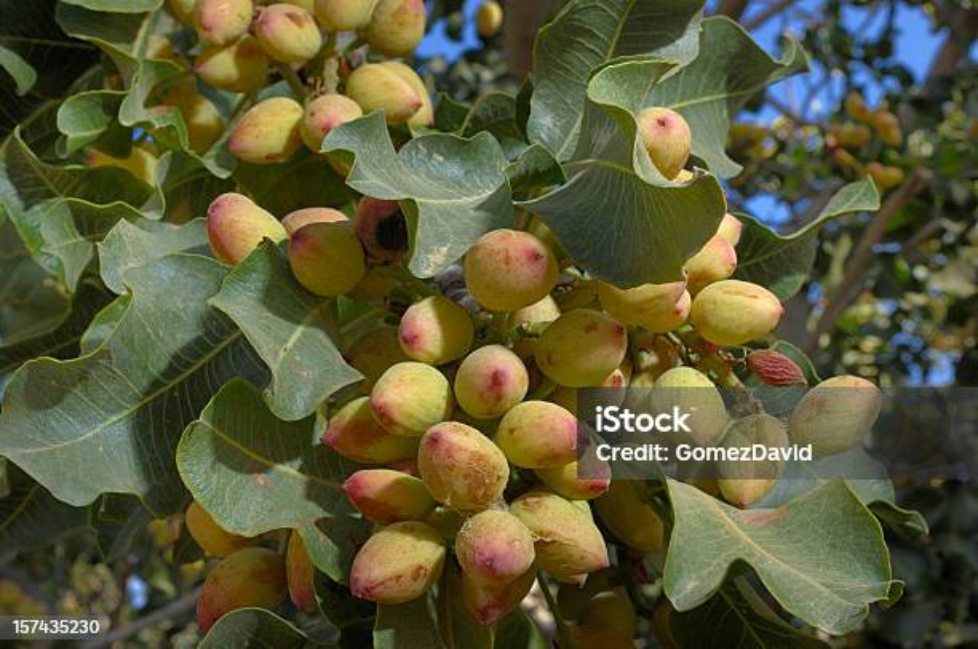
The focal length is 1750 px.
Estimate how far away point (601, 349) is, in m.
0.36
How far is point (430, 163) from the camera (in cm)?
38.2
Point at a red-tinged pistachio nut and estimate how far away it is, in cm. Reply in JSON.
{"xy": [561, 534], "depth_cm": 35.4}
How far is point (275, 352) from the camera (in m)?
0.36
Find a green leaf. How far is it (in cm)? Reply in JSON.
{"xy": [783, 553], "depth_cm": 35.2}
